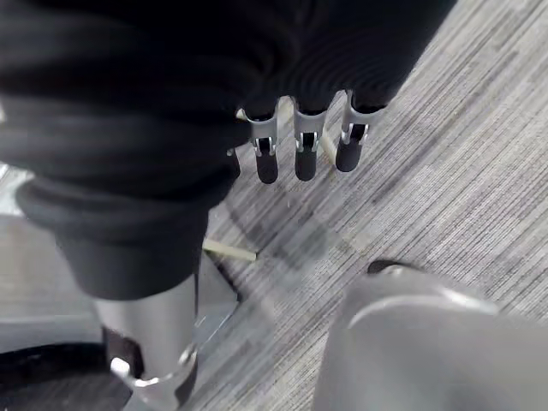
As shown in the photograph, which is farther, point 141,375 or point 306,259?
point 306,259

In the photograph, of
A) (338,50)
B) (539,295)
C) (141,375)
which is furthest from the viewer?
(539,295)

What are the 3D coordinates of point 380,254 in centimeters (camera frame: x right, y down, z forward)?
(24.5, 7.4, 55.6)

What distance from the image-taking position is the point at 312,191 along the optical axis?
0.603 metres

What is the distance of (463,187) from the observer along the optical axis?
52.1 cm

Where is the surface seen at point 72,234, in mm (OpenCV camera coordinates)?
(-49, 4, 71)

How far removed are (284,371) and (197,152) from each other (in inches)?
25.60

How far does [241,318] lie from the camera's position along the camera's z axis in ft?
2.140

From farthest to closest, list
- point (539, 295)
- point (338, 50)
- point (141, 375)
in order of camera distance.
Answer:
point (539, 295) > point (141, 375) > point (338, 50)

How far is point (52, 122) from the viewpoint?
0.054m

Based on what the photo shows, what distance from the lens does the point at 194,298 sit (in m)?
0.121

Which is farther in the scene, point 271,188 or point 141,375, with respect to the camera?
point 271,188

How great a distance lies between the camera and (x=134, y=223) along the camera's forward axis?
0.070 metres

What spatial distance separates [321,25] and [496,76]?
0.667 m

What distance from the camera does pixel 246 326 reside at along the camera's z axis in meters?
0.650

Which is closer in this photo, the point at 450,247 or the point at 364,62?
the point at 364,62

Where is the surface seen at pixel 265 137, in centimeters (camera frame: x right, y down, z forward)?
(0.3, -4.9, 16.2)

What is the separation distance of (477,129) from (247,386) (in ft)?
2.389

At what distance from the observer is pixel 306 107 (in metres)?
0.127

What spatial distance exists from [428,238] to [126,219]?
1.938 ft

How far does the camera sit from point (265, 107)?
139 millimetres

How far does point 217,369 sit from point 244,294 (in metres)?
0.197

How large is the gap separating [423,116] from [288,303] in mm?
484
